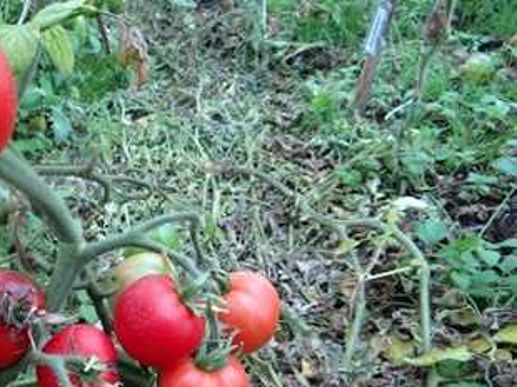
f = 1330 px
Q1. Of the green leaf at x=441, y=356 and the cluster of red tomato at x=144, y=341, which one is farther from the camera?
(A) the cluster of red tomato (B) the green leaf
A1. (B)

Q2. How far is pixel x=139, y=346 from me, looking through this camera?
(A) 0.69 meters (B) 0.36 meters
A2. (A)

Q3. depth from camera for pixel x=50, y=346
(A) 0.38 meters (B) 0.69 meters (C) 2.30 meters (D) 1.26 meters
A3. (B)

